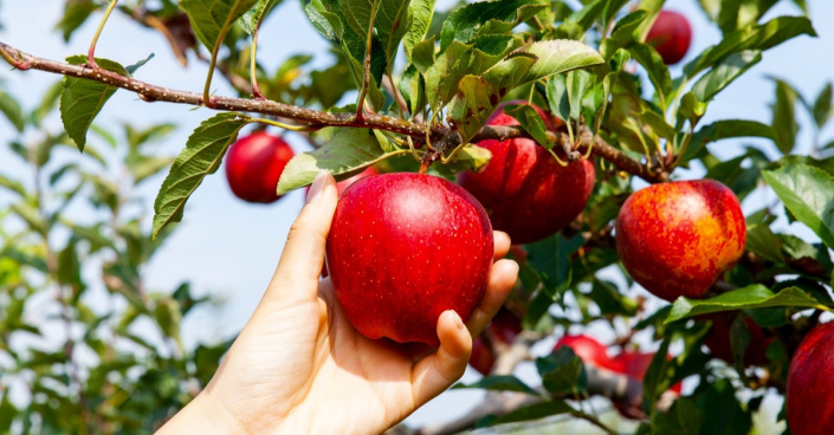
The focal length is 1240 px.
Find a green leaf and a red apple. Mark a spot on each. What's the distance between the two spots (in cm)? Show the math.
Green leaf: pixel (743, 302), depth ~ 61.7 cm
Red apple: pixel (408, 254), depth ~ 58.5 cm
Offset in the image plane ~ 16.8 cm
Depth offset = 61.7 - 58.5 = 3.2 cm
Straight-line distance = sqrt(offset in the image plane**2 + depth offset**2) = sqrt(16.8**2 + 3.2**2) = 17.1 cm
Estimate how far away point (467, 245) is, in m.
0.594
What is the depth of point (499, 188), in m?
0.697
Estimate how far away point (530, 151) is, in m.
0.696
